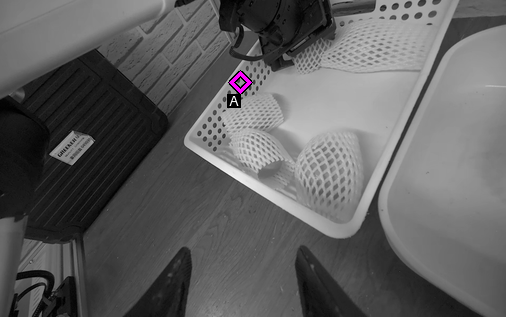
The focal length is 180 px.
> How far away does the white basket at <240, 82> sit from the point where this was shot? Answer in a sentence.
The photo places the white basket at <240, 82> at a depth of 33.3 cm.
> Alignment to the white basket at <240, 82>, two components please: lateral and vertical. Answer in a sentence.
Depth aside, aligning with the white basket at <240, 82> needs a move of 1.0 cm left and 5.4 cm up.
